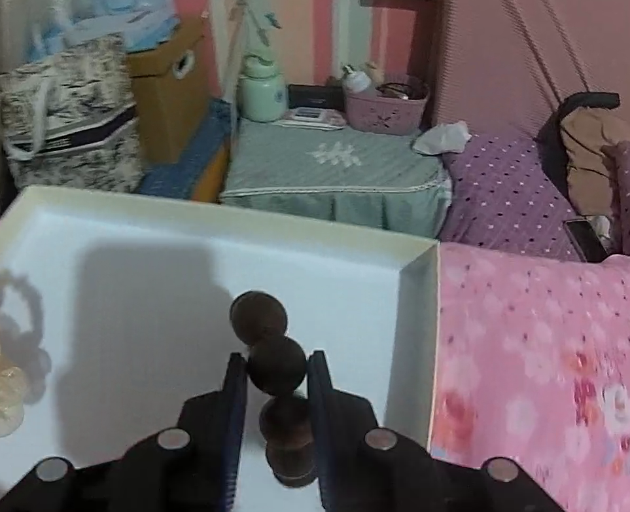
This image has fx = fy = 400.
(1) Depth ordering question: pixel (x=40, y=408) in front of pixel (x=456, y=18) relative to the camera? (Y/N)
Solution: Y
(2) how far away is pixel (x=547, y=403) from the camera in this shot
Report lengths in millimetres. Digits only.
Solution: 201
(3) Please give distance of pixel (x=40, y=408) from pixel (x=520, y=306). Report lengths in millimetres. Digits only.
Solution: 322
